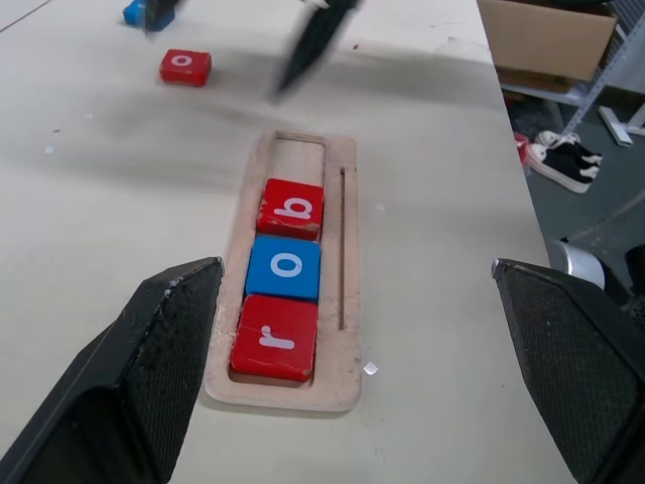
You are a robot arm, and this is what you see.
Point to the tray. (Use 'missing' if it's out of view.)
(348, 334)
